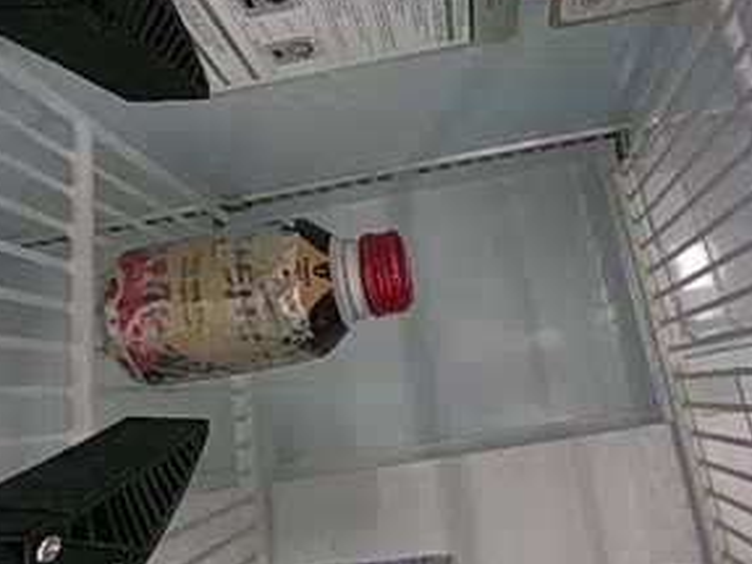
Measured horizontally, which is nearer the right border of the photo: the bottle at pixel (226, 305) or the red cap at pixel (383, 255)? the red cap
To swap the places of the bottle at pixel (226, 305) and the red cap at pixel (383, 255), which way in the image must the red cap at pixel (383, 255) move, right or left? left
